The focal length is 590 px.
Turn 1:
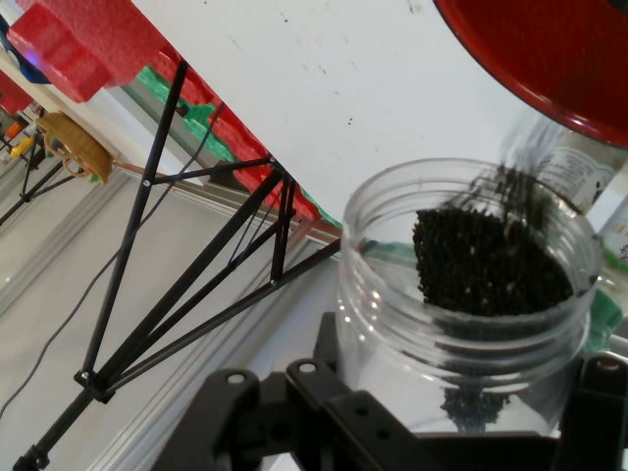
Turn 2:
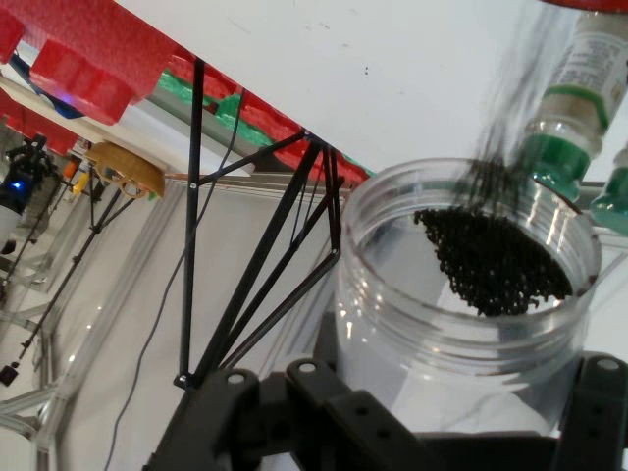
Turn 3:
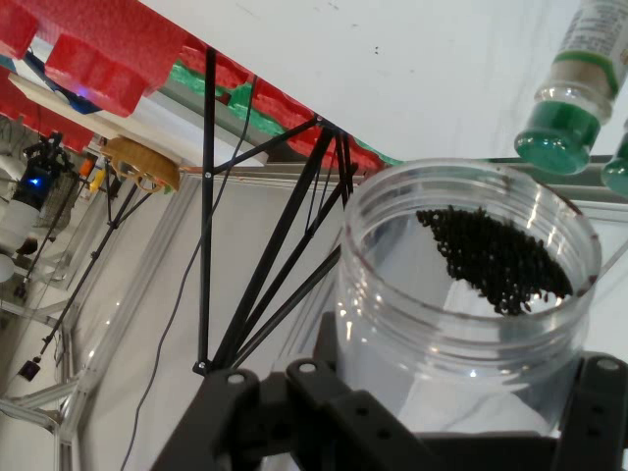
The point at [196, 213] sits 2.618m from the camera.
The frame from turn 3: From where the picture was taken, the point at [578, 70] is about 0.289m away.
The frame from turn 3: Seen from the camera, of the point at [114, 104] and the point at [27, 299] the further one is the point at [27, 299].
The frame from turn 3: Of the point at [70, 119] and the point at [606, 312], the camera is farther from the point at [70, 119].
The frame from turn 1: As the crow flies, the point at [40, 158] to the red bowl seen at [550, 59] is 3.759m.
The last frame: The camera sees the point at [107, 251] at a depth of 3.505m.
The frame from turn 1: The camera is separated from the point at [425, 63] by 0.385m.
